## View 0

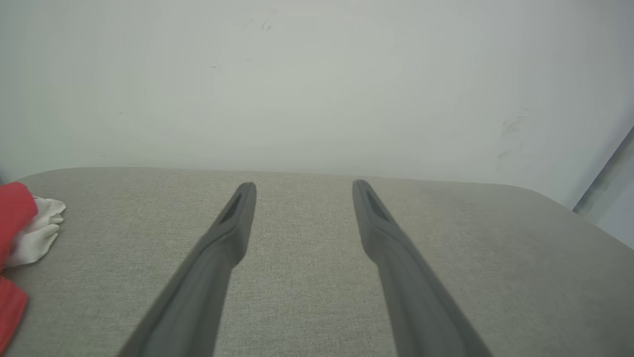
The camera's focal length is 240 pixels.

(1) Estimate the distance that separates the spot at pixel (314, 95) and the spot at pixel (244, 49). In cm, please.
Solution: 18.1cm
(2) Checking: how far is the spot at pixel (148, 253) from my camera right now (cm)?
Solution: 25.4cm
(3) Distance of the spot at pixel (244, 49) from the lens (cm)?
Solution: 51.0cm
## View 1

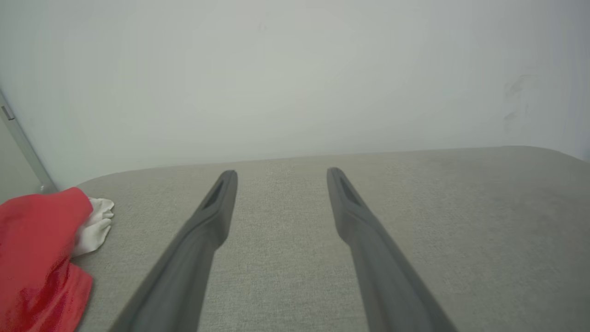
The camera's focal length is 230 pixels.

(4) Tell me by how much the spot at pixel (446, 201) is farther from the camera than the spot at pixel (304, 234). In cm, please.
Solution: 5.0cm
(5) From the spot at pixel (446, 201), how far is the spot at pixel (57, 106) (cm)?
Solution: 87.6cm
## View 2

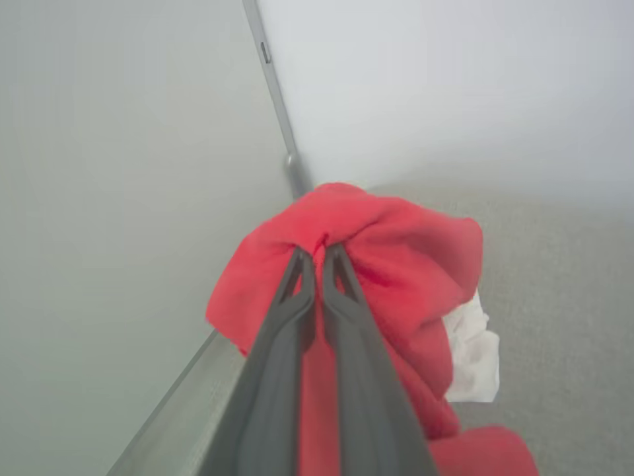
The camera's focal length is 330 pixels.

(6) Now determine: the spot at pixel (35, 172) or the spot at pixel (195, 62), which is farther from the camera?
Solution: The spot at pixel (195, 62)
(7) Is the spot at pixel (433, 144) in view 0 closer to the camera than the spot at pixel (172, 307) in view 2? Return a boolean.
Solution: False
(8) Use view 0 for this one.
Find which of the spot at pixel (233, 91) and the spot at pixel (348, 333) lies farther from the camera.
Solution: The spot at pixel (233, 91)
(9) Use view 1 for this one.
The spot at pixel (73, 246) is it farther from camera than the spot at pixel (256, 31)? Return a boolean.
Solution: False
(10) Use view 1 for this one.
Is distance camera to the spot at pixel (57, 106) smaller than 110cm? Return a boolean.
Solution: True
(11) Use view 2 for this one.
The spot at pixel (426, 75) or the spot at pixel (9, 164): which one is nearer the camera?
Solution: The spot at pixel (9, 164)
